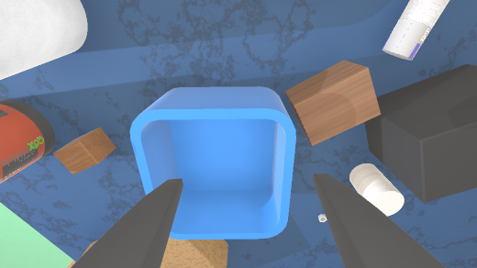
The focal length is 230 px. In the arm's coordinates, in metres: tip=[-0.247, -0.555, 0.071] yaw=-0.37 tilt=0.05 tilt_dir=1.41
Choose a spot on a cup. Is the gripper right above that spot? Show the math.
Cup: pixel (8, 15)
Going straight down, the gripper lands at: (246, 104)
Error right in the image ≈ -0.124 m
Error up in the image ≈ 0.076 m
Image right, in the arm's axes = (cos(yaw), sin(yaw)) = (cos(-0.37), sin(-0.37)) = (0.932, -0.362)
Image up, in the arm's axes = (-sin(yaw), cos(yaw)) = (0.362, 0.932)
Move = error right * image right + error up * image up = -0.124 * (0.932, -0.362) + 0.076 * (0.362, 0.932) = (-0.088, 0.116) m
New position = tip + move = (-0.247, -0.555) + (-0.088, 0.116) = (-0.335, -0.439) m
Distance to move = sqrt((-0.088)^2 + 0.116^2) = 0.146 m
Lined up (within 0.02 m)? 0.146 >= 0.02, so no
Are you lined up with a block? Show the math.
Block: pixel (334, 101)
Going straight down, the gripper lands at: (246, 104)
Error right in the image ≈ 0.071 m
Error up in the image ≈ 0.014 m
Image right, in the arm's axes = (cos(yaw), sin(yaw)) = (cos(-0.37), sin(-0.37)) = (0.932, -0.362)
Image up, in the arm's axes = (-sin(yaw), cos(yaw)) = (0.362, 0.932)
Move = error right * image right + error up * image up = 0.071 * (0.932, -0.362) + 0.014 * (0.362, 0.932) = (0.071, -0.013) m
New position = tip + move = (-0.247, -0.555) + (0.071, -0.013) = (-0.176, -0.568) m
Distance to move = sqrt(0.071^2 + (-0.013)^2) = 0.072 m
Lined up (within 0.02 m)? 0.072 >= 0.02, so no
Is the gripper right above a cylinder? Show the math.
Cylinder: pixel (376, 188)
Going straight down, the gripper lands at: (246, 104)
Error right in the image ≈ 0.129 m
Error up in the image ≈ -0.078 m
Image right, in the arm's axes = (cos(yaw), sin(yaw)) = (cos(-0.37), sin(-0.37)) = (0.932, -0.362)
Image up, in the arm's axes = (-sin(yaw), cos(yaw)) = (0.362, 0.932)
Move = error right * image right + error up * image up = 0.129 * (0.932, -0.362) + (-0.078) * (0.362, 0.932) = (0.092, -0.119) m
New position = tip + move = (-0.247, -0.555) + (0.092, -0.119) = (-0.155, -0.674) m
Distance to move = sqrt(0.092^2 + (-0.119)^2) = 0.150 m
Lined up (within 0.02 m)? 0.150 >= 0.02, so no
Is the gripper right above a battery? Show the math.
Battery: pixel (417, 19)
Going straight down, the gripper lands at: (246, 104)
Error right in the image ≈ 0.137 m
Error up in the image ≈ 0.069 m
Image right, in the arm's axes = (cos(yaw), sin(yaw)) = (cos(-0.37), sin(-0.37)) = (0.932, -0.362)
Image up, in the arm's axes = (-sin(yaw), cos(yaw)) = (0.362, 0.932)
Move = error right * image right + error up * image up = 0.137 * (0.932, -0.362) + 0.069 * (0.362, 0.932) = (0.153, 0.015) m
New position = tip + move = (-0.247, -0.555) + (0.153, 0.015) = (-0.094, -0.540) m
Distance to move = sqrt(0.153^2 + 0.015^2) = 0.154 m
Lined up (within 0.02 m)? 0.154 >= 0.02, so no
